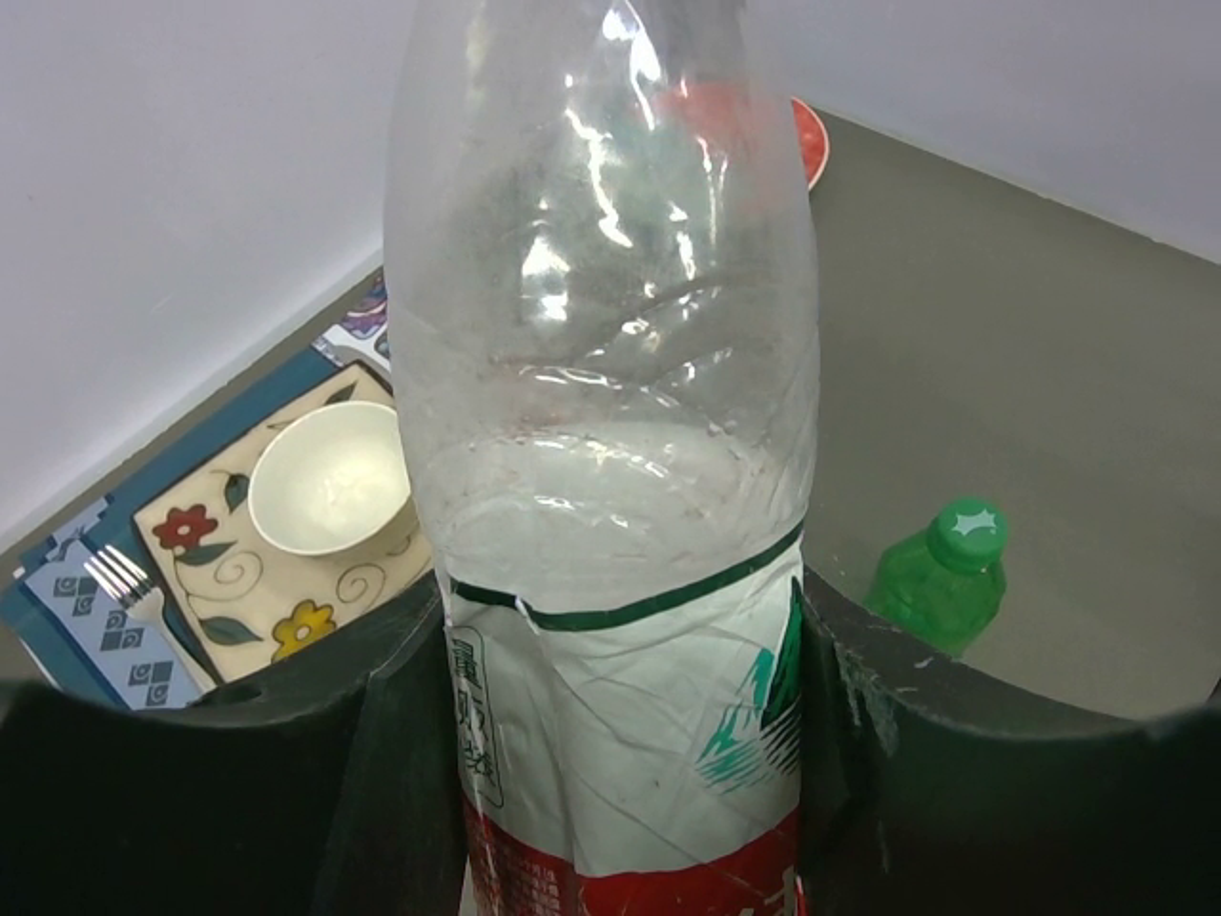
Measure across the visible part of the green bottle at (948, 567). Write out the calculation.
Actual span ≈ 5.1 cm
Edge pixels: (903, 542), (1001, 597)
Apparent span = sqrt((1001 - 903)^2 + (597 - 542)^2) = 112 px
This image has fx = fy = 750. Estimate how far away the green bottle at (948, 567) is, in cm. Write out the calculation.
Distance from the camera = focal length * actual span / apparent span = 750 * 5.1 / 112 = 34.2 cm
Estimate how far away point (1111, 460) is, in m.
0.51
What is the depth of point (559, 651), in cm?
7.6
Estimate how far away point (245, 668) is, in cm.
48.1
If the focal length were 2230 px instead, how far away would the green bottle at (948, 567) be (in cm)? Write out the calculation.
Distance from the camera = focal length * actual span / apparent span = 2230 * 5.1 / 112 = 101.5 cm
